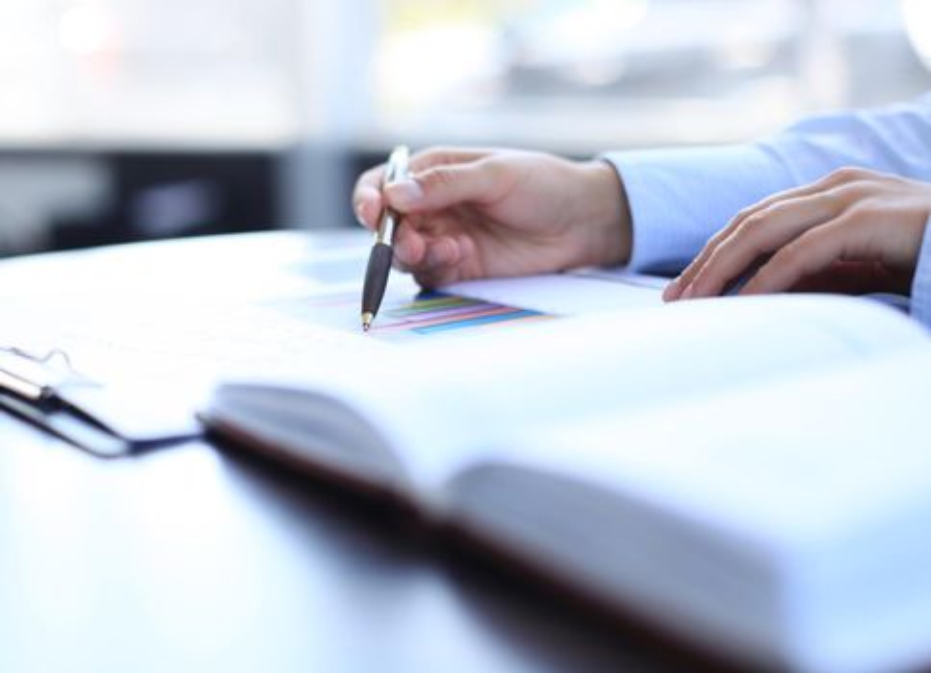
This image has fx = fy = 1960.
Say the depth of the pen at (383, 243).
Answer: 40.5 inches
